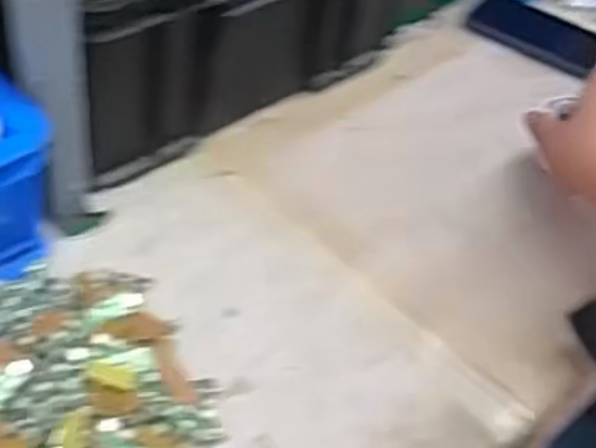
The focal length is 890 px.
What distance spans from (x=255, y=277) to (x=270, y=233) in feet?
0.15

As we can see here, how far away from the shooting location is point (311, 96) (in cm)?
77.9

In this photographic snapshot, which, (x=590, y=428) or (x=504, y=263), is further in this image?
(x=590, y=428)

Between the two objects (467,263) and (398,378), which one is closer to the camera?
(398,378)

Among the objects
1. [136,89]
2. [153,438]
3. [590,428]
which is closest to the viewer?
[153,438]

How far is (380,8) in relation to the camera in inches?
31.92

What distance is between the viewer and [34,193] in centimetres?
57.9

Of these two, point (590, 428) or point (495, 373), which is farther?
point (590, 428)

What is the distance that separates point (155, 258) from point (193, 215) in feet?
0.19

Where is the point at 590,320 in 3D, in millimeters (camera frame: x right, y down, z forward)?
(185, 60, 588)

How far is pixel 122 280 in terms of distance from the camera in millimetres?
603

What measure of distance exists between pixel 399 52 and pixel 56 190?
15.30 inches

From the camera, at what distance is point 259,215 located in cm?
67.9

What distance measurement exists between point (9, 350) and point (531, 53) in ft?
1.91

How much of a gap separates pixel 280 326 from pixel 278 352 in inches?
0.82

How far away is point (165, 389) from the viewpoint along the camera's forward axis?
0.55 metres

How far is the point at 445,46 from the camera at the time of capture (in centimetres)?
87.0

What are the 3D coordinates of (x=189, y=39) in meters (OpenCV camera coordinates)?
(-0.079, -0.134, 0.633)

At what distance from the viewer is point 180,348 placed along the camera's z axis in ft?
1.89

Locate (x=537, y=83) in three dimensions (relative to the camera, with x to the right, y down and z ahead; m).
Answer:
(0.222, -0.132, 0.839)

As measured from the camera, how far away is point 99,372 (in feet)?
1.77

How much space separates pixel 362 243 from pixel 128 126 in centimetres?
19.9

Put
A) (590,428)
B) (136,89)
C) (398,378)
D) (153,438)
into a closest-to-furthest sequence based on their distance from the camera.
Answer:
(153,438), (398,378), (136,89), (590,428)
